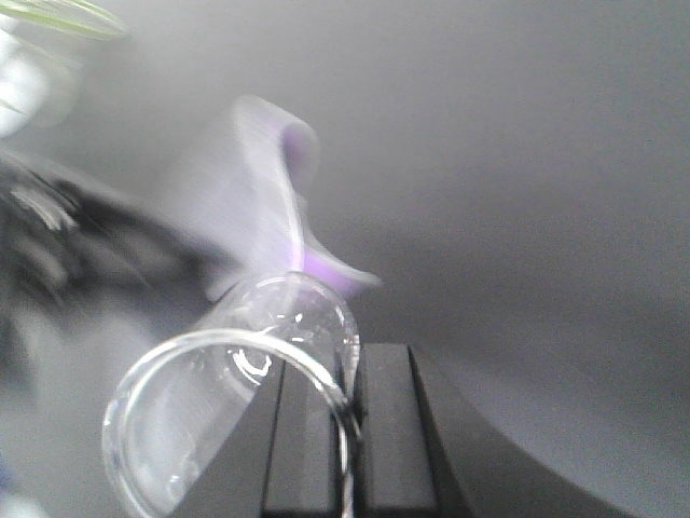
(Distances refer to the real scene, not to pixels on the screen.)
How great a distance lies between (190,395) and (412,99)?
413 millimetres

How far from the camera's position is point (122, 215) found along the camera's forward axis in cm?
26.5

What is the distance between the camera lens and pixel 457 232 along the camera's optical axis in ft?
1.332

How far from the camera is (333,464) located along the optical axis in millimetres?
77

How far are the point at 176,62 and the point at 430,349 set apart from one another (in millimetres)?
500

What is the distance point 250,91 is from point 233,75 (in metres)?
0.050

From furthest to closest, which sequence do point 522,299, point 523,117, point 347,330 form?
point 523,117 > point 522,299 > point 347,330

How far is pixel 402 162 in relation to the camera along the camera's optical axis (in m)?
0.470

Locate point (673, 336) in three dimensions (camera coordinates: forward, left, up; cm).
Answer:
(30.7, -18.9, -5.5)

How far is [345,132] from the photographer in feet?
1.656

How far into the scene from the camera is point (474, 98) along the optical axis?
470 mm

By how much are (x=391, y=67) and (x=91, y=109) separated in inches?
16.34

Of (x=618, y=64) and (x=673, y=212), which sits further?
(x=618, y=64)

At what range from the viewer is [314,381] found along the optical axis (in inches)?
3.87

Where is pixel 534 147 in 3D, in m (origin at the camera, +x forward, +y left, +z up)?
(0.415, -0.148, 0.072)

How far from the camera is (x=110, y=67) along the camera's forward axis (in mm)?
738

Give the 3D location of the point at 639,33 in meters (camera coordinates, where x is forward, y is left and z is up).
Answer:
(0.427, -0.235, 0.164)

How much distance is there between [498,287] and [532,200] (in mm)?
73

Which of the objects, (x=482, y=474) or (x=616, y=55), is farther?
(x=616, y=55)

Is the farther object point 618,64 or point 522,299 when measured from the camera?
point 618,64

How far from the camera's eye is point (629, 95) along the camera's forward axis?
0.402 metres

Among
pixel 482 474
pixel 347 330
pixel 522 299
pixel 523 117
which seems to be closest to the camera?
pixel 482 474

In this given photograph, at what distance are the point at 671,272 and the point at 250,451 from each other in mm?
325
